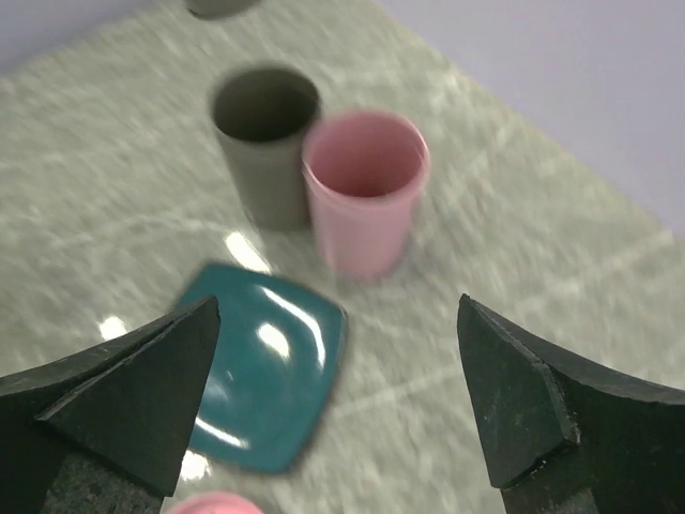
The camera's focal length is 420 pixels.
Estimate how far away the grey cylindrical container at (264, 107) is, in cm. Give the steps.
Actual size ≈ 17.2 cm
Edge pixels: (266, 65), (266, 227)
Size in the image = 227 - 65 = 162 px
Distance = focal length × actual size / size in the image = 420 × 17.2 / 162 = 44.6 cm
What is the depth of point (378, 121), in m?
0.390
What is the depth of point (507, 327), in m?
0.113
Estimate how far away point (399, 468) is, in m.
0.400
